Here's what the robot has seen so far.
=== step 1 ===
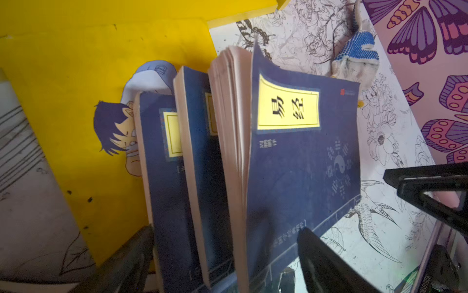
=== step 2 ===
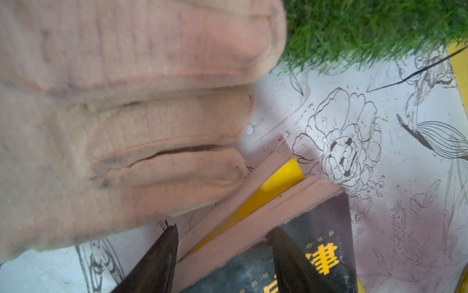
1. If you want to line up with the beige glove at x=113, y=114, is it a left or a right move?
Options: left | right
left
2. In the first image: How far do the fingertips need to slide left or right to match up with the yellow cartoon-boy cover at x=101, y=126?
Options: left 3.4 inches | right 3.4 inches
left 3.4 inches
